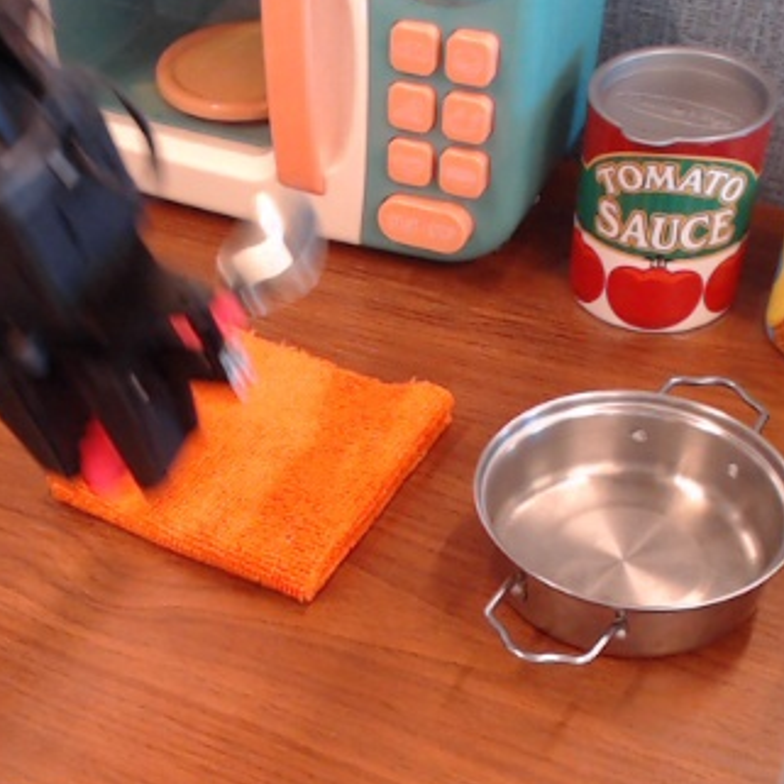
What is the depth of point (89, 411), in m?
0.437
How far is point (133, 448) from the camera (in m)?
0.404
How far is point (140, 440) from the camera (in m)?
0.399
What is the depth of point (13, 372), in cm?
40.4
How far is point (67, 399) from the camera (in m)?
0.427
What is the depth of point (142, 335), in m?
0.385
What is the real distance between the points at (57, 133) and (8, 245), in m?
0.030
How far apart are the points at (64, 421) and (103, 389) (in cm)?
4.5
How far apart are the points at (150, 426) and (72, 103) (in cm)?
8.3
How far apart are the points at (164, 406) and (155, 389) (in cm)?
0.7
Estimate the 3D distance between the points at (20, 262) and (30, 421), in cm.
6.1
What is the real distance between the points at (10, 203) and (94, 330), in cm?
4.0
